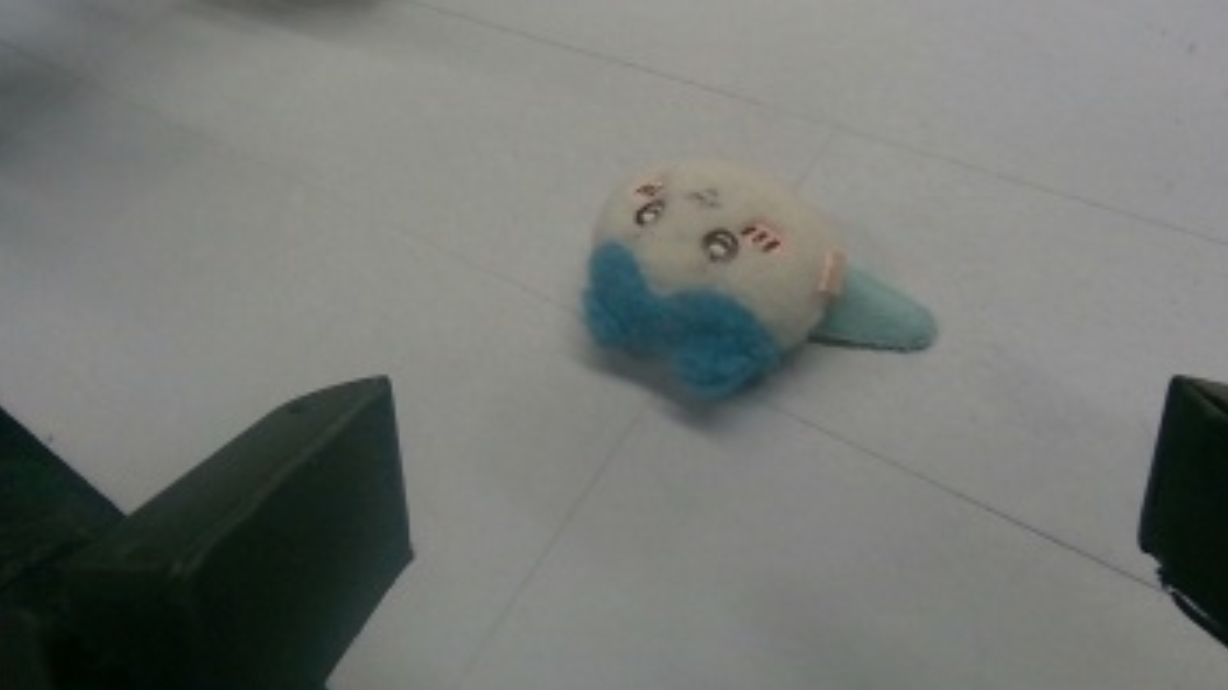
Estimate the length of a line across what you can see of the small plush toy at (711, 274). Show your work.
Physical size ≈ 7.1 cm
Opposite edges: (600, 217), (848, 346)
Apparent size = √((848 - 600)² + (346 - 217)²) = 280 px
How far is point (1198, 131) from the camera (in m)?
0.211
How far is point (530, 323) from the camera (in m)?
0.215
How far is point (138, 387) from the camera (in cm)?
22.7
